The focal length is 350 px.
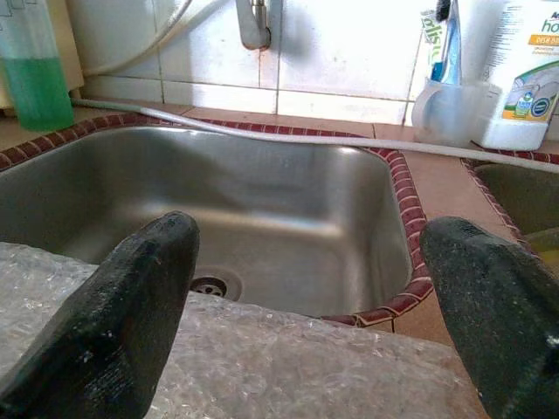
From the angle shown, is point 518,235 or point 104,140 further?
point 104,140

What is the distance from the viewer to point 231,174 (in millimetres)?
519

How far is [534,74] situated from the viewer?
0.402 metres

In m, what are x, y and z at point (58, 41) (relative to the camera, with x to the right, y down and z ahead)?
(-0.308, -0.228, 0.495)

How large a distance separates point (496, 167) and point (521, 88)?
0.307ft

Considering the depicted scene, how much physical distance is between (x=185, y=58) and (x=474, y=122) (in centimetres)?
41.4

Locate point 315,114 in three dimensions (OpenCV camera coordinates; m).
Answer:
(0.055, -0.138, 0.546)

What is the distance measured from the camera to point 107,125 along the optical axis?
49.4 centimetres

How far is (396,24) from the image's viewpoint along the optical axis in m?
0.474

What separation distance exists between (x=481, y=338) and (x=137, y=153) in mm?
516

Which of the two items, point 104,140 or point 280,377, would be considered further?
point 104,140

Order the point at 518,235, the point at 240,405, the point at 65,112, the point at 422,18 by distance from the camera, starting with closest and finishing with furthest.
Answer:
the point at 240,405, the point at 518,235, the point at 422,18, the point at 65,112

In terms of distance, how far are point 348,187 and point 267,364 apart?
0.358 m

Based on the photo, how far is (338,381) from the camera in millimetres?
137

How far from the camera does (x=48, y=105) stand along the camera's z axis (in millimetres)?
425

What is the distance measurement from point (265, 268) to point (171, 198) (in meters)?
0.190

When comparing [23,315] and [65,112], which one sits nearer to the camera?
[23,315]

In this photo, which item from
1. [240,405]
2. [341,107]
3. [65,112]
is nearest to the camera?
[240,405]

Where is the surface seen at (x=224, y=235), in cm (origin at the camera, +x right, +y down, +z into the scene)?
(-8.1, 4.5, 52.9)

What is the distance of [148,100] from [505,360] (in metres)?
0.611

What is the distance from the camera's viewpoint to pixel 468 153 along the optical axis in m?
0.408

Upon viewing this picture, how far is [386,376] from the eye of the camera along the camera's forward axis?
5.53 inches

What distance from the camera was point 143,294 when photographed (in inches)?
2.64
